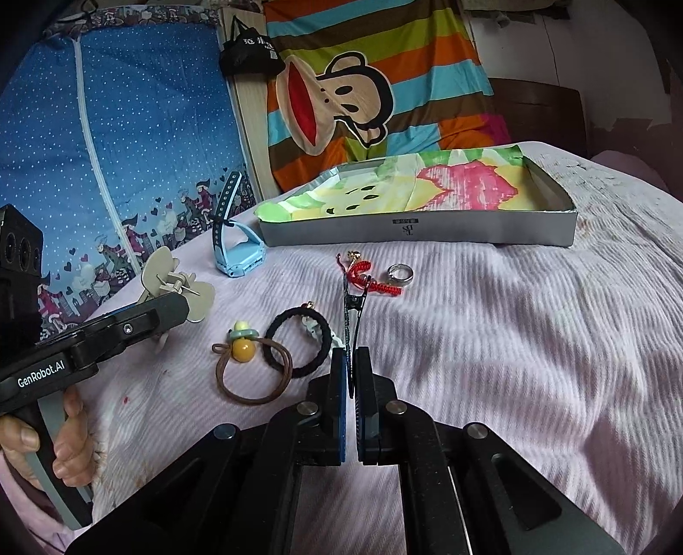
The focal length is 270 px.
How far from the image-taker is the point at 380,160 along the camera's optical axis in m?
0.43

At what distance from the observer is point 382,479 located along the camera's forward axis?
0.09 m

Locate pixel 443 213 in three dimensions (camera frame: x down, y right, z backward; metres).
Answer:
(-0.053, 0.083, -0.202)

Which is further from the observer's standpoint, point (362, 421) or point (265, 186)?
point (265, 186)

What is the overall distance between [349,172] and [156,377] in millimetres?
435

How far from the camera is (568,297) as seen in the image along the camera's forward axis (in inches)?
4.60

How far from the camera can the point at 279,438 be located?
0.206 feet

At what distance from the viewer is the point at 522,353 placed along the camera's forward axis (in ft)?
0.36

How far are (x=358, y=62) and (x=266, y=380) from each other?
167.3 cm

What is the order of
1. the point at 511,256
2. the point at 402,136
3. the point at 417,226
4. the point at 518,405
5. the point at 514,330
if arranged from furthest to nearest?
the point at 402,136, the point at 417,226, the point at 511,256, the point at 514,330, the point at 518,405

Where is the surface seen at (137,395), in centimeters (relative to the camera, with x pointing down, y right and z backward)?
(8.9, -15.9, -14.4)

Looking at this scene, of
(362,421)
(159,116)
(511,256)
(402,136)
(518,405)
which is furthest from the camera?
(402,136)

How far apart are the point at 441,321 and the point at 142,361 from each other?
0.759 feet

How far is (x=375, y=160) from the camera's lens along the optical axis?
17.16 inches

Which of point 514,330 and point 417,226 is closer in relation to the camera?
point 514,330

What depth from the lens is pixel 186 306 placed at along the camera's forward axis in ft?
0.41

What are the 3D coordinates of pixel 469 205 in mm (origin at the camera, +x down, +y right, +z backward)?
(-83, 146, -270)

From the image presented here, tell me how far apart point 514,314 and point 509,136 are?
4.880ft

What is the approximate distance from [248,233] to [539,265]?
0.900ft

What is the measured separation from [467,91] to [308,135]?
883 mm

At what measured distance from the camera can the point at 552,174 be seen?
0.936 feet

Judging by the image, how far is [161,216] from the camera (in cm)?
75.6

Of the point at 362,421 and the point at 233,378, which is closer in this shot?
the point at 362,421
